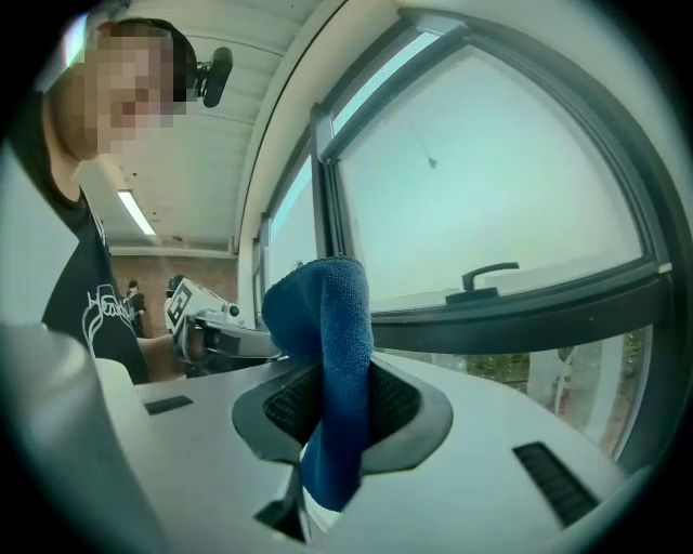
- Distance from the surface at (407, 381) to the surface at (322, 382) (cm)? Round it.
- 5 cm
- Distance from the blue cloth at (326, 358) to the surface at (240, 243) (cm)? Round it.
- 354 cm
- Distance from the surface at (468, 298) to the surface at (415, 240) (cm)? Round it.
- 20 cm
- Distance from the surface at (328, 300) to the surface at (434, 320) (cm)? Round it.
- 31 cm
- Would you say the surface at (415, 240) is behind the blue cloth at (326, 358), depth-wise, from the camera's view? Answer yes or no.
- yes
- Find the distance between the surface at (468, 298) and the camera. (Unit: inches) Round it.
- 11 in
